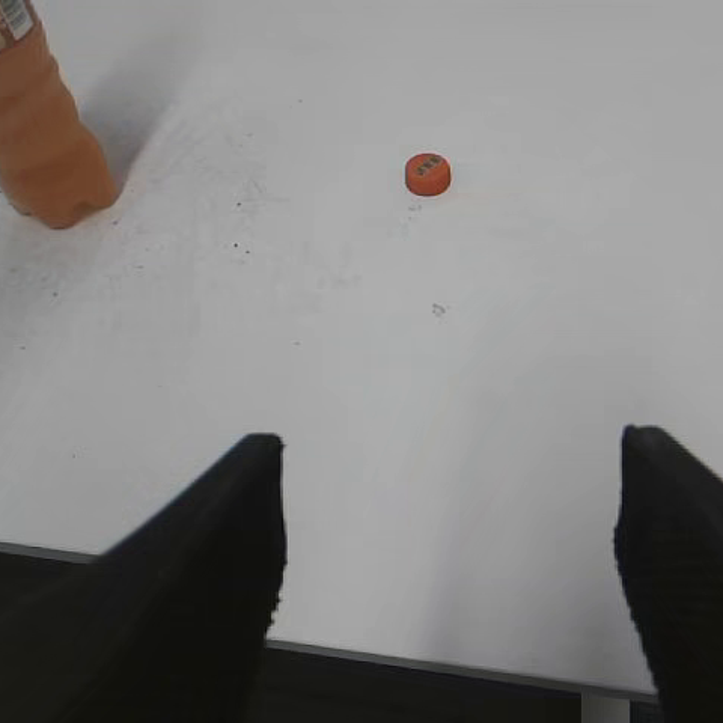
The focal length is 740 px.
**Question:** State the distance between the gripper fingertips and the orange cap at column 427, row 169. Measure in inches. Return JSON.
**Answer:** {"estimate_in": 14.6}

